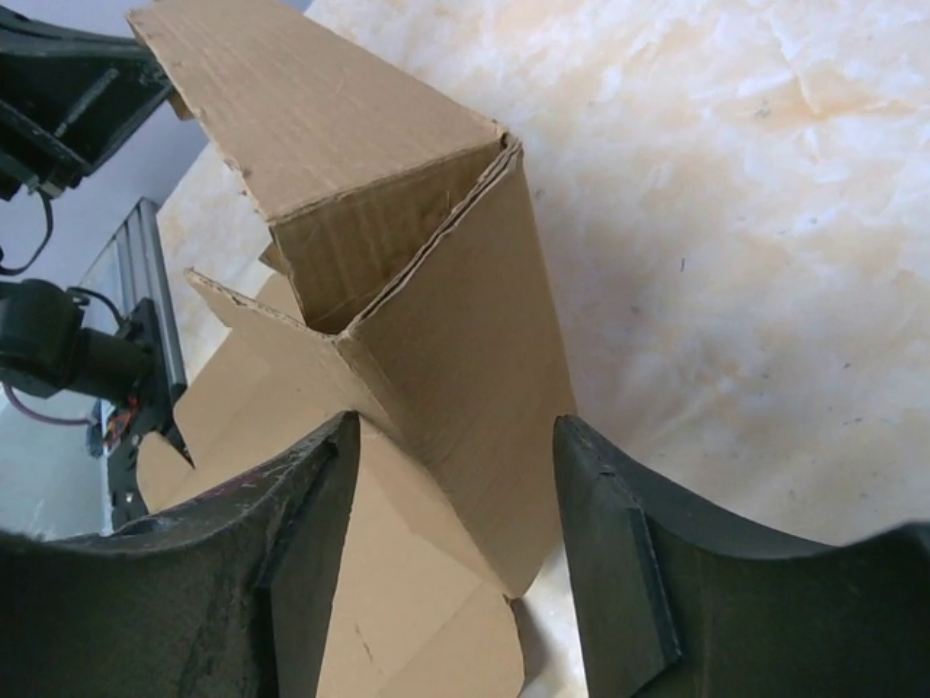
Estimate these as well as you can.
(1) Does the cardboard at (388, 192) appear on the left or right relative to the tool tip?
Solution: left
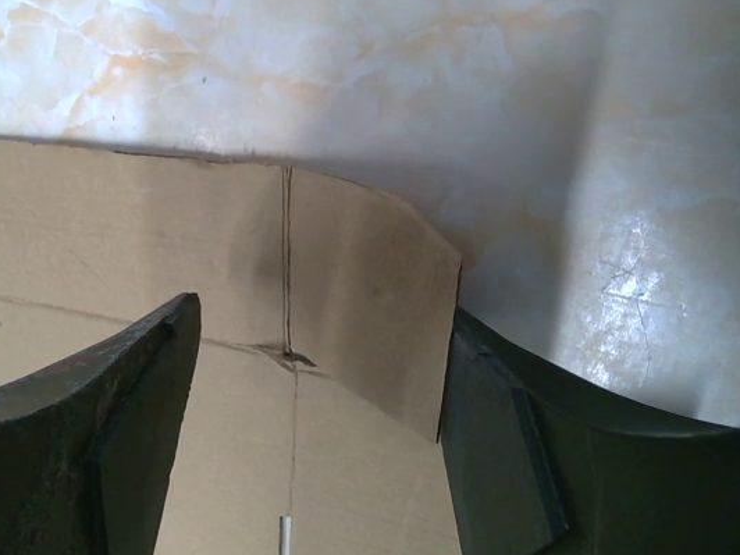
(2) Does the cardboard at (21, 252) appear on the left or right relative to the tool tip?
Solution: left
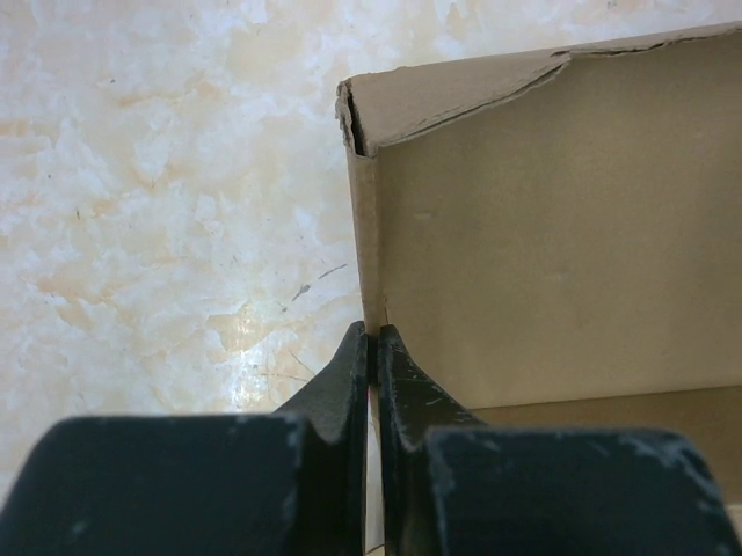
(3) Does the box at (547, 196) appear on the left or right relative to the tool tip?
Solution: right
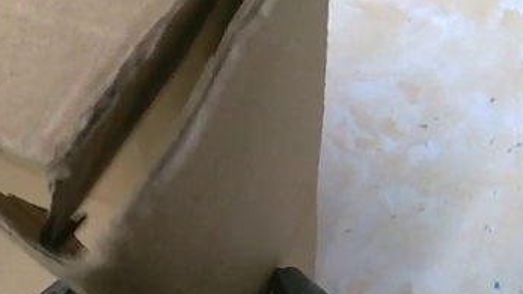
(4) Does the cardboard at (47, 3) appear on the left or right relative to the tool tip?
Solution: left
